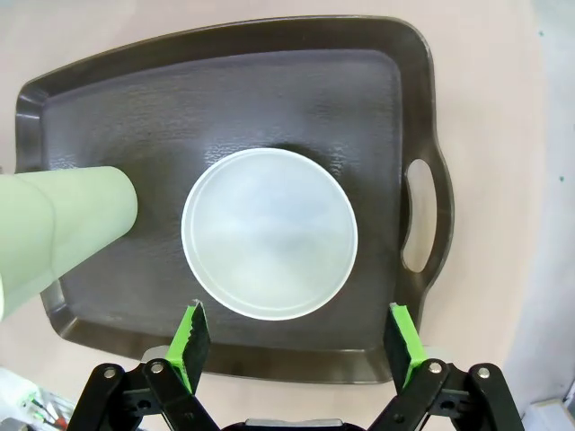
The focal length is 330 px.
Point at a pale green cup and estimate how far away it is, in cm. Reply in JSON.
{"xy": [58, 234], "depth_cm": 16.6}
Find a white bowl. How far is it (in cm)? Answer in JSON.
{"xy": [270, 233], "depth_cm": 24.8}
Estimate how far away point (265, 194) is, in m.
0.239
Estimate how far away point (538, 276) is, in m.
1.097
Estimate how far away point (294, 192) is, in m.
0.233
